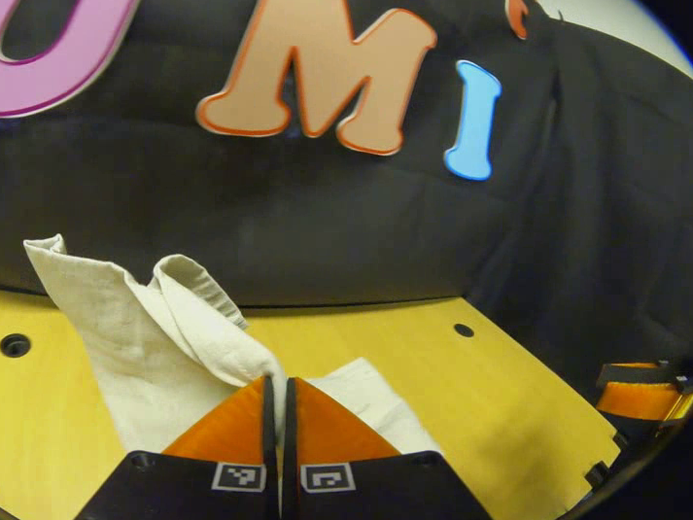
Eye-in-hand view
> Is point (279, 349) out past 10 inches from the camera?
Yes
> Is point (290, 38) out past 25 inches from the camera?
No
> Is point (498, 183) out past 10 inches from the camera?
Yes
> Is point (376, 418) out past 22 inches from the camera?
No
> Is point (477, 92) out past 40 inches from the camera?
No
